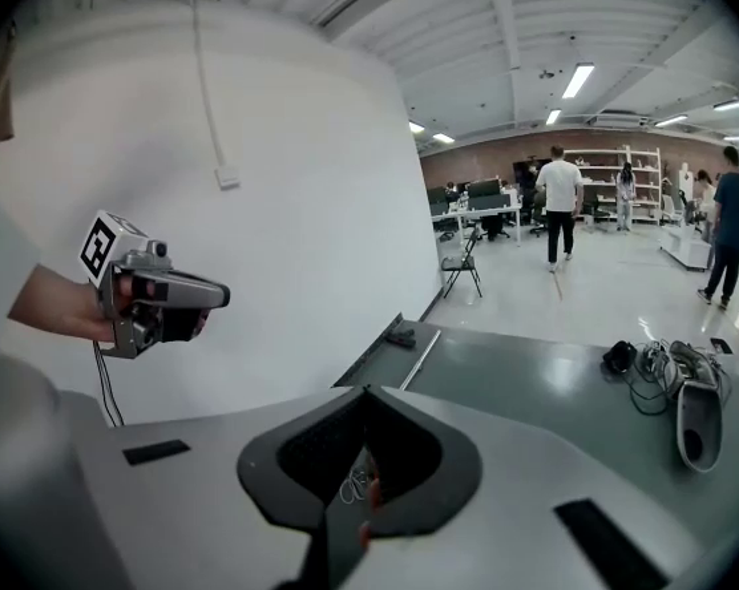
In the comparison between the spot at <505, 146> and the spot at <356, 274>, the closer to the camera is the spot at <356, 274>.
Relative to the camera, the spot at <343, 180> sits at a depth of 1.17 m.
Along the depth axis, the spot at <403, 158> lies beyond the spot at <197, 218> by 1.07 m.
From the look of it, the spot at <406, 225> is 1.77 m from the camera.
The direct distance between the spot at <505, 146> and the spot at <343, 180> works out to 5.79 m.
The camera is separated from the spot at <231, 282> by 0.75 m.
The segment joining the spot at <231, 282> and the spot at <356, 274> has a length of 0.77 m.
The Euclidean distance from the spot at <197, 218> to the spot at <406, 225> measures 1.57 m.
